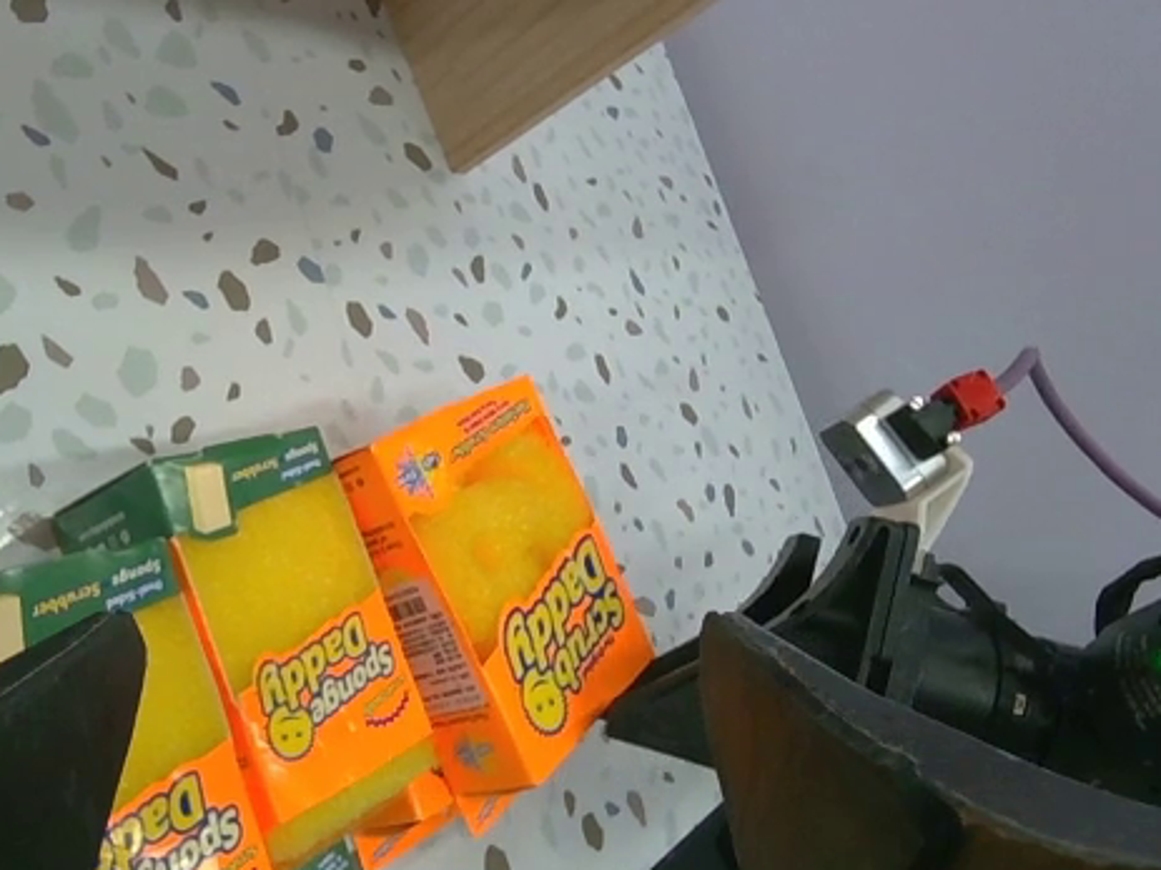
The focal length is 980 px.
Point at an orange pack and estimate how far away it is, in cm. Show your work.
Pixel: (522, 638)
Edges: (433, 414), (565, 755)
Size in pixels = sqrt((565 - 433)**2 + (755 - 414)**2) = 366 px
Actual size ~ 13.1 cm
Distance = focal length * actual size / size in pixels = 980 * 13.1 / 366 = 35.1 cm
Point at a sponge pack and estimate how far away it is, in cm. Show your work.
Pixel: (329, 718)
Edges: (172, 460), (394, 794)
Size in pixels = sqrt((394 - 172)**2 + (794 - 460)**2) = 401 px
Actual size ~ 12.8 cm
Distance = focal length * actual size / size in pixels = 980 * 12.8 / 401 = 31.3 cm
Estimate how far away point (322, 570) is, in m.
0.322
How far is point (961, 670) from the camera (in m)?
0.345
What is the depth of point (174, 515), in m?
0.287
